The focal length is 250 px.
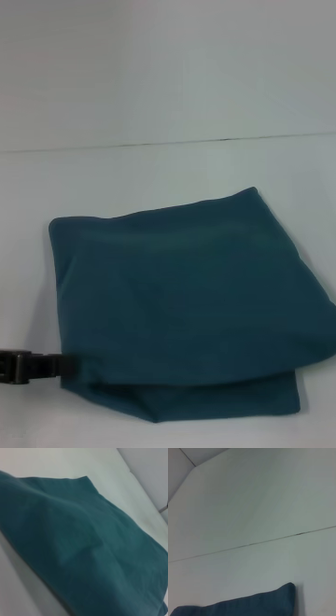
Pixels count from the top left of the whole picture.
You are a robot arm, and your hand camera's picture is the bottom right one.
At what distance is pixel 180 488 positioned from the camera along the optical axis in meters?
1.156

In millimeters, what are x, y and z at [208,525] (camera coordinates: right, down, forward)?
(-122, -17, 713)

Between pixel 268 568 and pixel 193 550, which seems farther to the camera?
pixel 193 550

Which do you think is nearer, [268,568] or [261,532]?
[268,568]

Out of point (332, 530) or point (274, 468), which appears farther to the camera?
point (274, 468)

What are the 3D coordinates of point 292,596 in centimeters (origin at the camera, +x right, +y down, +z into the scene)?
(5.8, 9.3, 36.5)

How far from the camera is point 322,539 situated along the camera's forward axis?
0.414 meters

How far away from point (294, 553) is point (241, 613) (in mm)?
131

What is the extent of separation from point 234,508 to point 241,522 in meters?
0.087

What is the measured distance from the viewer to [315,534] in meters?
0.430

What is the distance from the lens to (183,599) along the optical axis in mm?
537

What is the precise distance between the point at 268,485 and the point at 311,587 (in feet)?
1.195

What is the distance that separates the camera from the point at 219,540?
0.619m

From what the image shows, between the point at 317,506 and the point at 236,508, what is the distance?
260 mm

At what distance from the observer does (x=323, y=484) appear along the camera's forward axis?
51.5cm

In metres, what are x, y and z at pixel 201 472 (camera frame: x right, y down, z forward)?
(-0.221, -0.262, 1.124)

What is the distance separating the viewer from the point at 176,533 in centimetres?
82.0

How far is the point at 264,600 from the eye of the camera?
39.2cm

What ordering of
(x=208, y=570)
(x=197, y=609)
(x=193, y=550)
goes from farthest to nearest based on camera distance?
(x=193, y=550) > (x=208, y=570) > (x=197, y=609)

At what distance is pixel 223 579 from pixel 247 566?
0.185 feet

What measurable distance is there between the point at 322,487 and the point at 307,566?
0.639 ft

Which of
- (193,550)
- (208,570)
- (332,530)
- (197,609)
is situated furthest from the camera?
(193,550)

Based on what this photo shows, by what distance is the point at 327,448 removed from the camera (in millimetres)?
602
